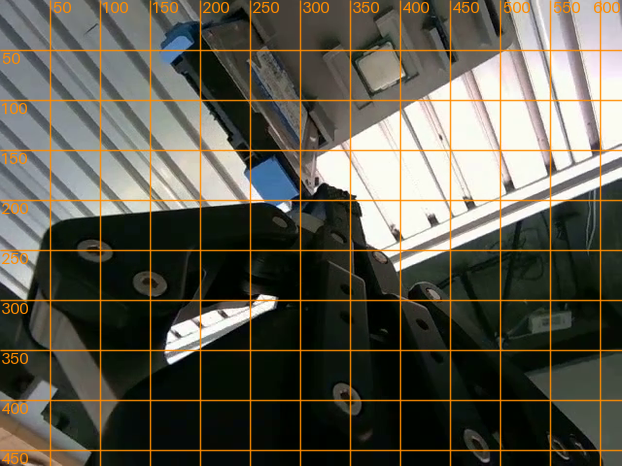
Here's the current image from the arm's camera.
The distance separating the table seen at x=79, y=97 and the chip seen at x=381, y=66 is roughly 11 in.
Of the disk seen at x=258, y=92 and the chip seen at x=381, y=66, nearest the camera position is the disk.
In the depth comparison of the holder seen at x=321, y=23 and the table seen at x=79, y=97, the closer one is the holder.
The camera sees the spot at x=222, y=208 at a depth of 4 in.
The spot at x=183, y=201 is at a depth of 16 in.
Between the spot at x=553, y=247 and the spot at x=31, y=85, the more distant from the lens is the spot at x=553, y=247.
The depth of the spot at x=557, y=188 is 15 in.
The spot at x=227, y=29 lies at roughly 9 in from the camera.
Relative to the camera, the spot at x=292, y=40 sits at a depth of 12 in.
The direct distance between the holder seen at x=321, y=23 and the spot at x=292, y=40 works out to 1 in.
